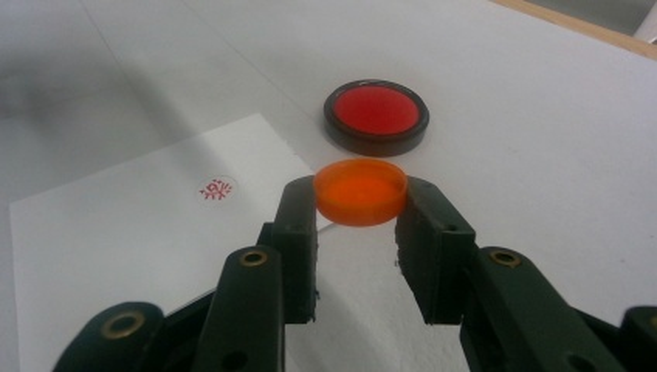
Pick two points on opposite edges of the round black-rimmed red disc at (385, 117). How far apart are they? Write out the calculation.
Actual span ≈ 6.5 cm
Edge pixels: (326, 117), (428, 117)
Apparent span = 428 - 326 = 102 px
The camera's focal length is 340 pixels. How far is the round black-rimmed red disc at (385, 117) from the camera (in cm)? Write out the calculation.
Distance from the camera = focal length * actual span / apparent span = 340 * 6.5 / 102 = 21.7 cm
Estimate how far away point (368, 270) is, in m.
0.156
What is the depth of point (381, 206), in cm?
9.0
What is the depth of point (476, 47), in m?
0.308
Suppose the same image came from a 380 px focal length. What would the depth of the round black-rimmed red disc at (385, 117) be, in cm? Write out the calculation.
Distance from the camera = focal length * actual span / apparent span = 380 * 6.5 / 102 = 24.2 cm
